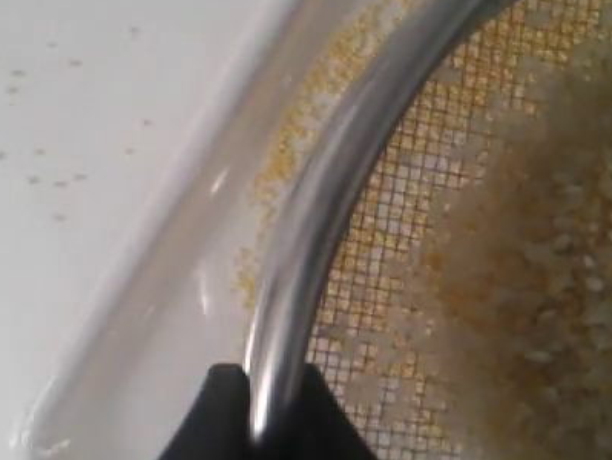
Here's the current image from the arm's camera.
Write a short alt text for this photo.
Metal mesh strainer holding grains over white tray

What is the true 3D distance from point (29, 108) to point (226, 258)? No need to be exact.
approximately 6 centimetres

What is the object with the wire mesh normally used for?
It is normally used for sifting or straining, letting small bits or liquid through while holding back larger pieces.

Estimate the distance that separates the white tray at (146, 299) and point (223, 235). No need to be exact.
approximately 3 centimetres

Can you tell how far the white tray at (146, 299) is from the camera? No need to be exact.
approximately 20 centimetres

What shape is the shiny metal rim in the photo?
The visible part of the rim is a smooth, curved arc.

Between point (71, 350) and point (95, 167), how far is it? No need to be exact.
approximately 5 centimetres

